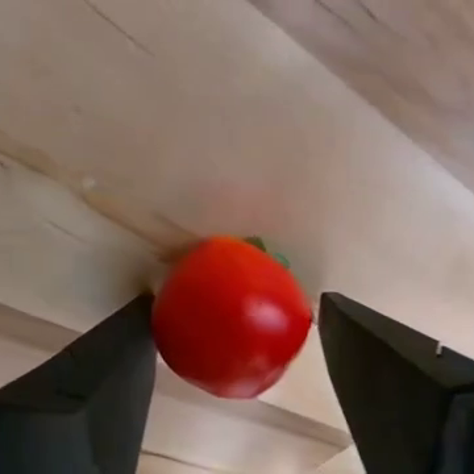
Estimate the distance from the camera to the red tomato.
Answer: 8.6 centimetres
How broad is the red tomato?
Answer: 3.2 centimetres
